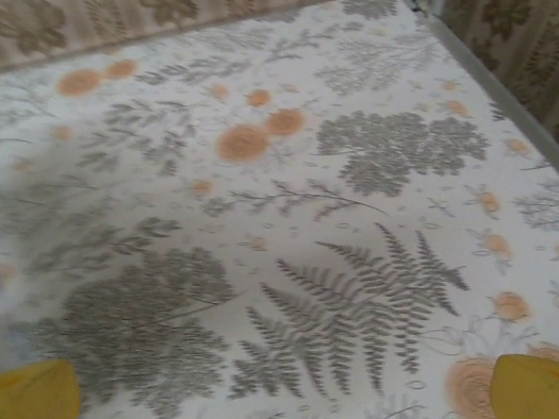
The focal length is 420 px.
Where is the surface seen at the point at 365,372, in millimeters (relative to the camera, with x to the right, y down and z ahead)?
(48, 91, 229)

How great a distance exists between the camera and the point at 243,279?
266 millimetres

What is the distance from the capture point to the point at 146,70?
0.395 meters

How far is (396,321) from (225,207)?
0.139 meters

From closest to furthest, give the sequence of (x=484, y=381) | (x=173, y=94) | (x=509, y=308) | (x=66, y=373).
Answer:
(x=66, y=373) → (x=484, y=381) → (x=509, y=308) → (x=173, y=94)

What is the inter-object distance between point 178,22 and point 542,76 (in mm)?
367

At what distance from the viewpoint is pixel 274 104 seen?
0.359 m

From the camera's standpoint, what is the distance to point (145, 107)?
36.5 centimetres

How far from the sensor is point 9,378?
8.2cm

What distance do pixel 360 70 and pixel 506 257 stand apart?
20.8 cm

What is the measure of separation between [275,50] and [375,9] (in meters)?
0.123

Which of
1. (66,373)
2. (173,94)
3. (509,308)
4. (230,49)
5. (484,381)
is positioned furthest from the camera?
(230,49)

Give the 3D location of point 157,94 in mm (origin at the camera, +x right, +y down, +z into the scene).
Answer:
(-110, -104, 375)

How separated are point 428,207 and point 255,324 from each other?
145mm

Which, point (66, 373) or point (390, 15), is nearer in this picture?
point (66, 373)

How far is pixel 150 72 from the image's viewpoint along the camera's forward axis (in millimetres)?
393

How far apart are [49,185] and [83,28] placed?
0.201 m

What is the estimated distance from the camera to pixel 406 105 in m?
0.351

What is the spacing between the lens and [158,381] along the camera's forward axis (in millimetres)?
233

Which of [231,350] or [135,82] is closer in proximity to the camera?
[231,350]

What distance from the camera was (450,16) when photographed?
477 millimetres

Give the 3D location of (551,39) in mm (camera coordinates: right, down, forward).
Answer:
(233, -146, 356)

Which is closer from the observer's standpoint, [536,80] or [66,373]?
[66,373]
